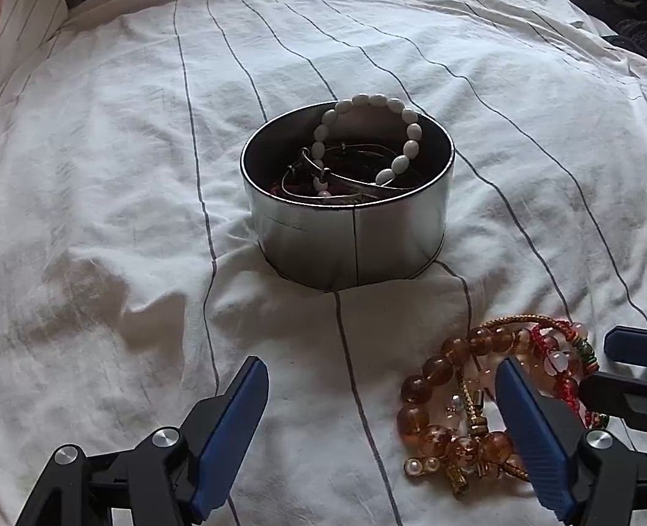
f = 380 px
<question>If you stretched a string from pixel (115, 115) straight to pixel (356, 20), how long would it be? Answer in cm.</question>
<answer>32.4</answer>
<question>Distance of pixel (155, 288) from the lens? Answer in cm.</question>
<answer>14.4</answer>
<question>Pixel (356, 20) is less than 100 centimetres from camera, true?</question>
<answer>Yes.</answer>
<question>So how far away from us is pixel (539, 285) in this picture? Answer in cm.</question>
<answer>16.0</answer>
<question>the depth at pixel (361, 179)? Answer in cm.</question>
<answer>19.4</answer>
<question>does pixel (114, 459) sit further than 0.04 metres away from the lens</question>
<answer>Yes.</answer>
